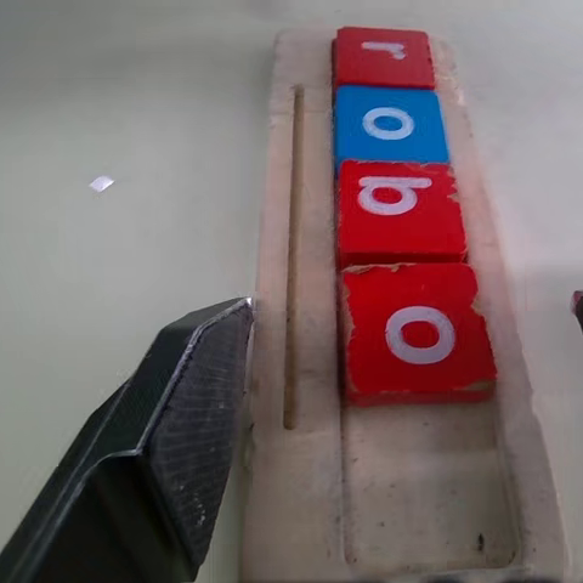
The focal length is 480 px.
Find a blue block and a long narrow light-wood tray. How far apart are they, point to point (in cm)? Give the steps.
Blue block: at (384, 124), depth ~ 13.3 cm
Long narrow light-wood tray: at (389, 492), depth ~ 9.0 cm
Difference across the image ~ 8.5 cm
Depth difference = 13.3 - 9.0 = 4.3 cm
Total distance = sqrt(difference across the image**2 + depth difference**2) = sqrt(8.5**2 + 4.3**2) = 9.5 cm
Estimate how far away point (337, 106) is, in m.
0.14
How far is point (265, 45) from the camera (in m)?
0.17
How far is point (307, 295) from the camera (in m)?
0.11
